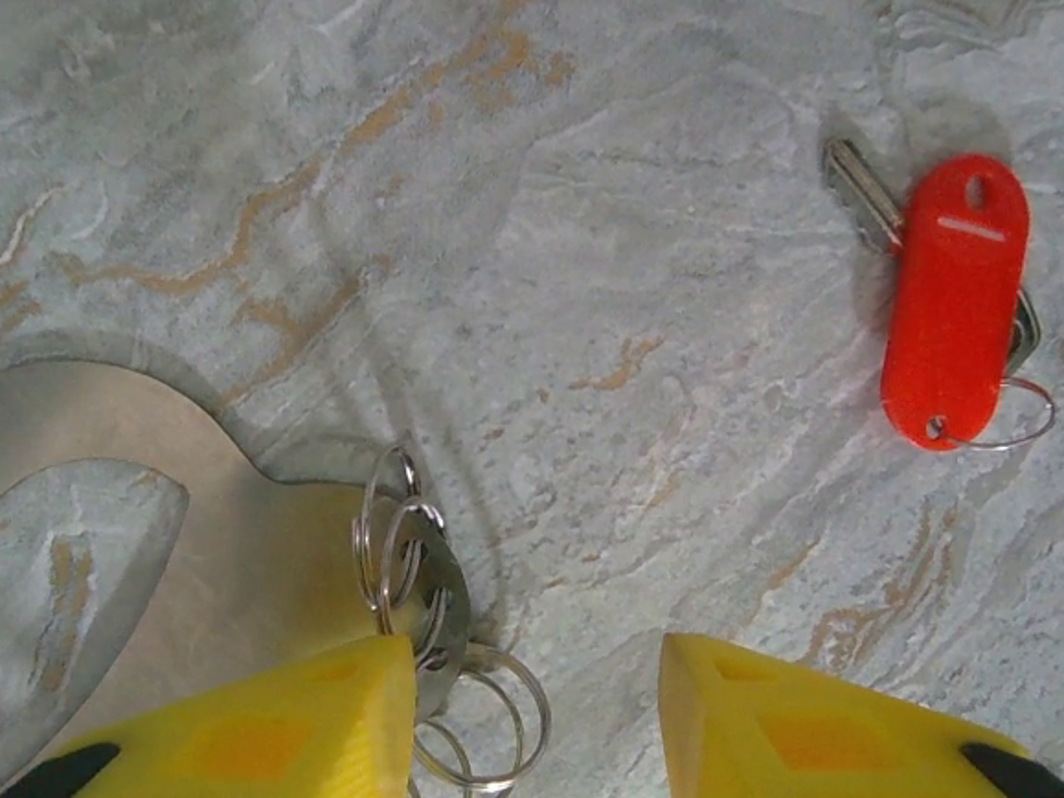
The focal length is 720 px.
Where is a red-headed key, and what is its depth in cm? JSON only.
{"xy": [967, 228], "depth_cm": 11.7}
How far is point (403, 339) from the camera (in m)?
0.107
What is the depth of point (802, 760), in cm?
7.2
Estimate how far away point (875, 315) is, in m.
0.120
